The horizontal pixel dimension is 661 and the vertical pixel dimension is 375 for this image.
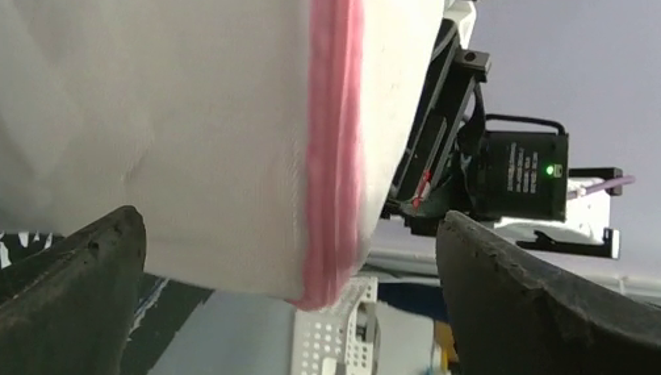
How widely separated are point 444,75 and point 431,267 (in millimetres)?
587

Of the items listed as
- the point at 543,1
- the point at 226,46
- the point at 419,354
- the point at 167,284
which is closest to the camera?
the point at 226,46

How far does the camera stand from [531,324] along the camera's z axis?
0.301 ft

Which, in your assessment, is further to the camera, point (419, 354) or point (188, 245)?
point (419, 354)

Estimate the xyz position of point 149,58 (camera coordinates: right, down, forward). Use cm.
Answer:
(-4.3, -3.0, 13.0)

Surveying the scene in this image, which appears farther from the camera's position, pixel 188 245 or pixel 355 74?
pixel 188 245

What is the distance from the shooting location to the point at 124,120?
135 millimetres

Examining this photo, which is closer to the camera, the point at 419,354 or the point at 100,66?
the point at 100,66

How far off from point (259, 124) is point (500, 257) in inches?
2.34

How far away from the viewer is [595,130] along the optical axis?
29.93 inches

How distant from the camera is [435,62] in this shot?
0.299 meters

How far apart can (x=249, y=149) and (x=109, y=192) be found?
4.1 centimetres

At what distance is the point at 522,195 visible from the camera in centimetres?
35.3

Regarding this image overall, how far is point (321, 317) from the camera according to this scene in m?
0.830

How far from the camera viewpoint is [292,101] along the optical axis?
12.7 cm

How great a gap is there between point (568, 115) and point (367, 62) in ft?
2.314

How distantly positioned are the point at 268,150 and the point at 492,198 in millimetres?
254

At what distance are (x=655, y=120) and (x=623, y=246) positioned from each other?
0.186 metres

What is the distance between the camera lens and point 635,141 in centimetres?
75.5

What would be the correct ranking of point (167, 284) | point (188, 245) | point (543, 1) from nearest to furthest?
1. point (188, 245)
2. point (167, 284)
3. point (543, 1)

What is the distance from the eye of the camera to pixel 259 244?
5.59 inches

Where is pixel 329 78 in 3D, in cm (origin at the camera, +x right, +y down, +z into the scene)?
(0.0, -2.4, 12.3)

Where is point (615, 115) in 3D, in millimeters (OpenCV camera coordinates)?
(367, -94, 746)
